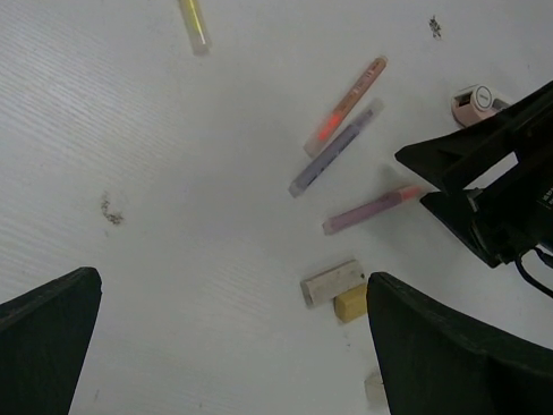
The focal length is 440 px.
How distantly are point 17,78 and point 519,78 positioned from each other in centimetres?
48.8

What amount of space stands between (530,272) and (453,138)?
231 mm

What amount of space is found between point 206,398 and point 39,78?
0.796 ft

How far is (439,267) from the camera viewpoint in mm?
421

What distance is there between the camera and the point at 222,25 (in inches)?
13.40

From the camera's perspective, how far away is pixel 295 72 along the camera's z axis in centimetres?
36.7

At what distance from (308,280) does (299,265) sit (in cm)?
1.4

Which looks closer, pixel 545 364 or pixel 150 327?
pixel 545 364

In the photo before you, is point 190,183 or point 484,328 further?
point 190,183

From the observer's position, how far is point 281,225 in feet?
1.138

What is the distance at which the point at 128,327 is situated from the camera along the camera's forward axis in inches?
11.24

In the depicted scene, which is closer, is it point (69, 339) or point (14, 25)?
point (69, 339)

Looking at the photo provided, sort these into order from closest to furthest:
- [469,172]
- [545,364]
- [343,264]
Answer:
[545,364], [469,172], [343,264]

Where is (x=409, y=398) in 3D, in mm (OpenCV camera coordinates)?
(33, 48, 110)

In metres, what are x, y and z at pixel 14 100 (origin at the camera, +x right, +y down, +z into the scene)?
(-0.164, -0.067, 0.267)

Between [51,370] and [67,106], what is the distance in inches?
8.61

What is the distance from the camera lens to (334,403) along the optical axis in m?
0.354

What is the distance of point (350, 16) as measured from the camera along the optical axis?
0.400m

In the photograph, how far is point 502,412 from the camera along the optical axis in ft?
0.236

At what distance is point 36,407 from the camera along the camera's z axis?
0.101m

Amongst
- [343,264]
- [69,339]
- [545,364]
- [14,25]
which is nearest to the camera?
[545,364]

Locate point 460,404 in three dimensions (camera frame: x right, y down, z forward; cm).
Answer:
(3.5, 3.8, 8.5)

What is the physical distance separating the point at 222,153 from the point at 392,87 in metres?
0.182
